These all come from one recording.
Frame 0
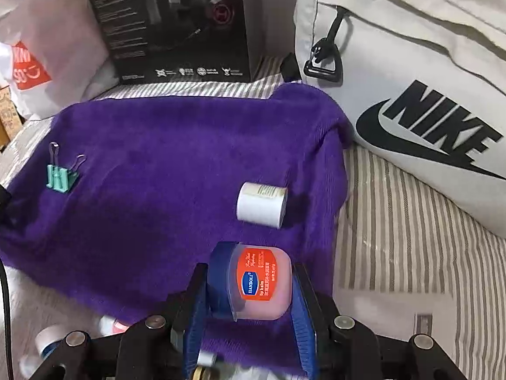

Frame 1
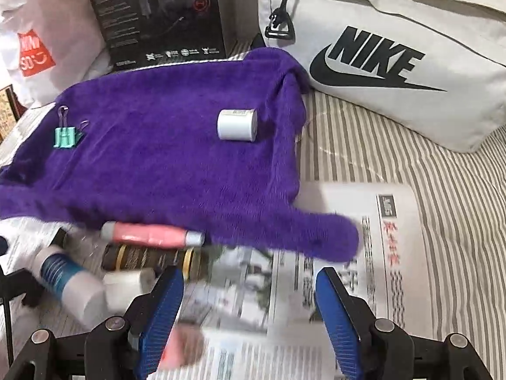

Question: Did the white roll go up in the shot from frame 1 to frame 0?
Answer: no

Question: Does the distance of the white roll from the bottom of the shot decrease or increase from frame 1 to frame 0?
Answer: decrease

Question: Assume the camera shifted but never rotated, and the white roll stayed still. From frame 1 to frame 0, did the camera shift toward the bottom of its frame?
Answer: no

